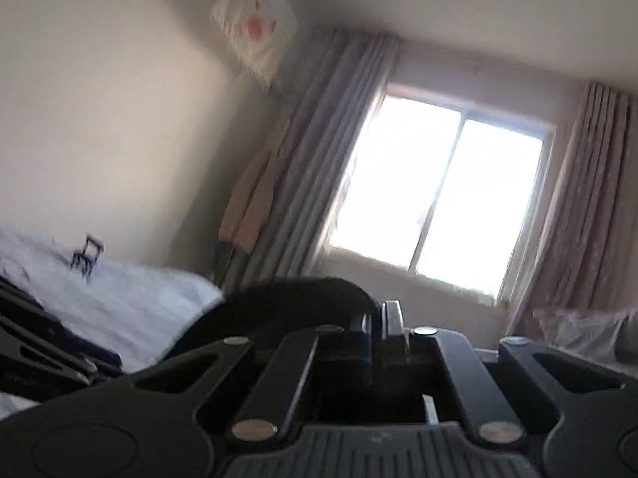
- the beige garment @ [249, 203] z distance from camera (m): 2.8
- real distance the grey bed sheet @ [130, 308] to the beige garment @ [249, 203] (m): 1.8
